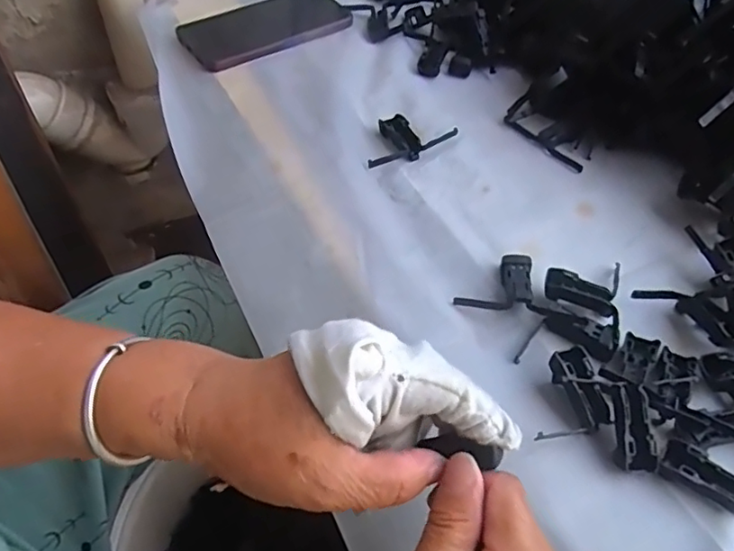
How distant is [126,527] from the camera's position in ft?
1.565

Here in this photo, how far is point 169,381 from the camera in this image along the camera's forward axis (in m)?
0.243

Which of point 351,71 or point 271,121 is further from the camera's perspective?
point 351,71

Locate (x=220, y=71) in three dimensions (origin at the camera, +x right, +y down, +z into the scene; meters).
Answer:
(-0.136, -0.190, 0.528)

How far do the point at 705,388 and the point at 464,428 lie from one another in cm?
19.9

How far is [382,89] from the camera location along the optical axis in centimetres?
51.2

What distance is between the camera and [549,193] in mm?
449

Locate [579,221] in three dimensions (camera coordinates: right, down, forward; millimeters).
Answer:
(162, -42, 429)

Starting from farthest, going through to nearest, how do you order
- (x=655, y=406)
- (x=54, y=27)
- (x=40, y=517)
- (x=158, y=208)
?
(x=158, y=208) > (x=54, y=27) > (x=40, y=517) > (x=655, y=406)

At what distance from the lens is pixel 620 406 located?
0.315 m

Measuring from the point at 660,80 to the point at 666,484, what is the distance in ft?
0.972

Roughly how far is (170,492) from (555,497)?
0.400 meters

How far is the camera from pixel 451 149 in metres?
0.468

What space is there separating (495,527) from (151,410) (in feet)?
0.476

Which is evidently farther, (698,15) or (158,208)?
(158,208)

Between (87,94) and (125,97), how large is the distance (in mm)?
69

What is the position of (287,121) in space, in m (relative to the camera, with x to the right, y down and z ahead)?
(-0.065, -0.128, 0.469)

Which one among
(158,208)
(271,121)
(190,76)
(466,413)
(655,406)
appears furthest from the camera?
(158,208)

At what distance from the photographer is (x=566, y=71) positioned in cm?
47.6

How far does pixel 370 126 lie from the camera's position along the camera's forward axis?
486 mm

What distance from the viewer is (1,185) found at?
2.150 feet

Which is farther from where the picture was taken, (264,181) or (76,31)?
(76,31)

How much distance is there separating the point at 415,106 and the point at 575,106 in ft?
0.446
